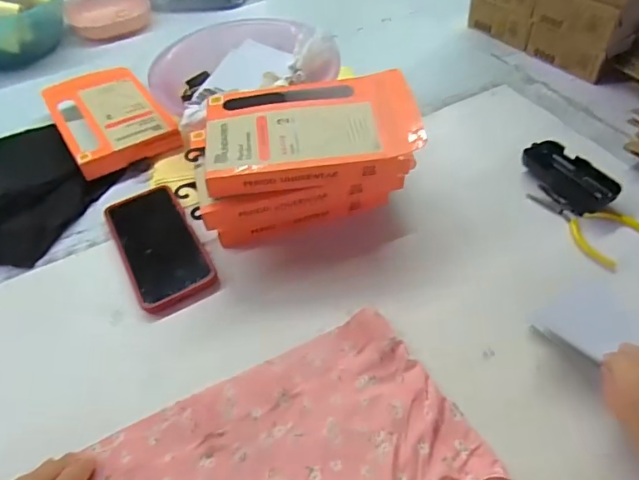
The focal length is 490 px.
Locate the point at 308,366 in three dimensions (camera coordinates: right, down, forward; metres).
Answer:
(-0.010, 0.112, 0.433)

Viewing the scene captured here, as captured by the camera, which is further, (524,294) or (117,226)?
(117,226)

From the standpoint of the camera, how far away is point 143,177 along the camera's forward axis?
0.627 meters

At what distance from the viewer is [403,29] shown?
0.854 m

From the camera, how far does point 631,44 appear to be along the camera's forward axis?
691 mm

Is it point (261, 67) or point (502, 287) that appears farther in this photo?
point (261, 67)

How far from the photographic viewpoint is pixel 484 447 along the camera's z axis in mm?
376

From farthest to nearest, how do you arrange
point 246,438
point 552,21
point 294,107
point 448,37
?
point 448,37 > point 552,21 > point 294,107 > point 246,438

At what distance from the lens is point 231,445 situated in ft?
1.290

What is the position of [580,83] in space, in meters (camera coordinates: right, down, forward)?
(0.379, -0.227, 0.697)

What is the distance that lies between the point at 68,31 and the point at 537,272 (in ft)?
2.843

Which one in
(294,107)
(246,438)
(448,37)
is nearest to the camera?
(246,438)

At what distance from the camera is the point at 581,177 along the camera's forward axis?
54.9 cm

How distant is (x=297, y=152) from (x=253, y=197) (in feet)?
0.200

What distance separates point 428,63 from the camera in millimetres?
782

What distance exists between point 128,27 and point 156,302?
2.161 ft

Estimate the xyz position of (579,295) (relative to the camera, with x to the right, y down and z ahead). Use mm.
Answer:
(248, 53, 458)

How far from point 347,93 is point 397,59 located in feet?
1.122

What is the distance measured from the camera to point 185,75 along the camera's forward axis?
0.686m

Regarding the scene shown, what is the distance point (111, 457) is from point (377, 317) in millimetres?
245

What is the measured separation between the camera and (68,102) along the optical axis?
68.4cm

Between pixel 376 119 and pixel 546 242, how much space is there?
21.9cm

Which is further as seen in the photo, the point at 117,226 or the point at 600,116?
the point at 600,116
